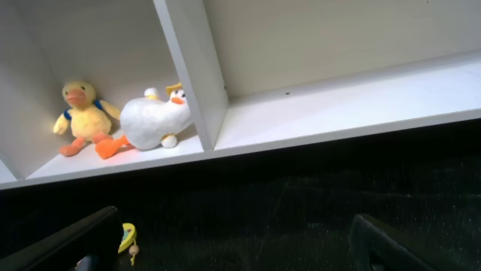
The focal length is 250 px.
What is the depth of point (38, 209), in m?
0.462
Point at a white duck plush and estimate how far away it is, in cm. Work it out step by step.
Pixel: (154, 119)
Opposite edges: (137, 99), (146, 149)
Size in pixels = sqrt((146 - 137)^2 + (149 - 99)^2) = 51 px
Actual size: about 7.4 cm
Distance = focal length * actual size / size in pixels = 250 * 7.4 / 51 = 36.3 cm
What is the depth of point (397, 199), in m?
0.293
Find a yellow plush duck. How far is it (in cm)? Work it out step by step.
Pixel: (91, 125)
Opposite edges: (80, 150), (94, 89)
Size in pixels = sqrt((94 - 80)^2 + (150 - 89)^2) = 63 px
Actual size: about 11.1 cm
Distance = focal length * actual size / size in pixels = 250 * 11.1 / 63 = 44.0 cm
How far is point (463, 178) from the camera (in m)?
0.296
